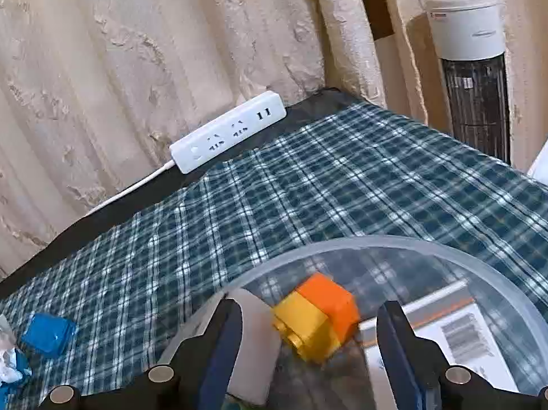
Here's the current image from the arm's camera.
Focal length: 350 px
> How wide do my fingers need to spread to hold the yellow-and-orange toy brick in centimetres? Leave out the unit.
4.3
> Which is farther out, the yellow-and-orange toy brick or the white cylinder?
white cylinder
